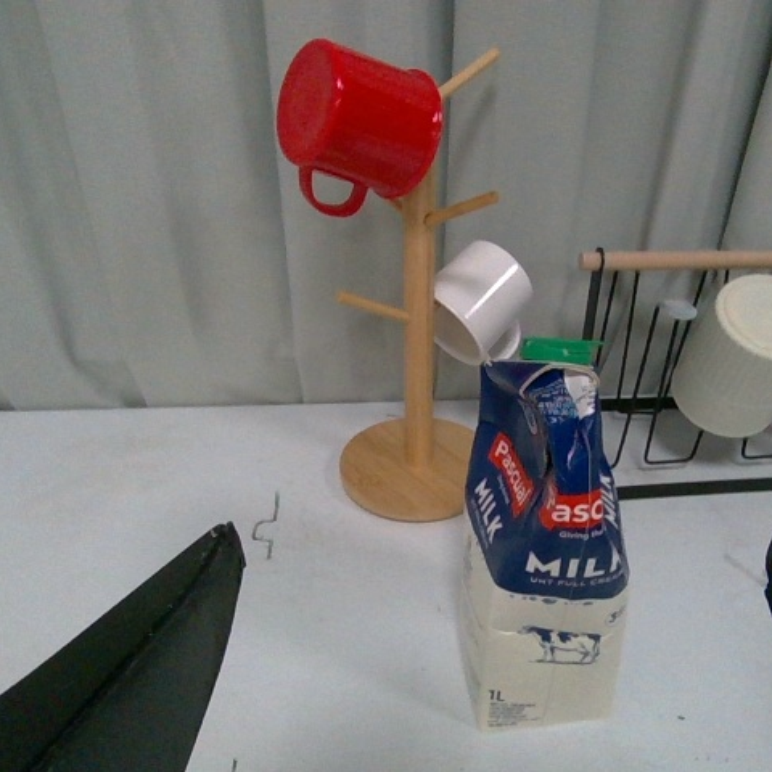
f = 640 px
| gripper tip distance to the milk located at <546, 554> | 166 millimetres |
